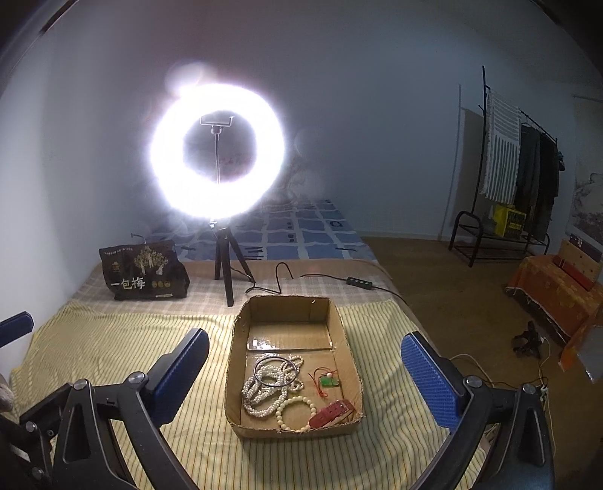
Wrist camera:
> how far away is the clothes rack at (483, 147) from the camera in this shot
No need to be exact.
roughly 1.20 meters
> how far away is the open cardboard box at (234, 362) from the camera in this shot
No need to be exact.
roughly 0.31 meters
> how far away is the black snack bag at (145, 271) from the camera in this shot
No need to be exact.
roughly 0.47 meters
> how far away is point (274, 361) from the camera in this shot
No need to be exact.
roughly 0.37 meters
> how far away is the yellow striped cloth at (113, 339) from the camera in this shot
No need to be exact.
roughly 0.35 meters
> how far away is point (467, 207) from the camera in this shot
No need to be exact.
roughly 1.83 meters
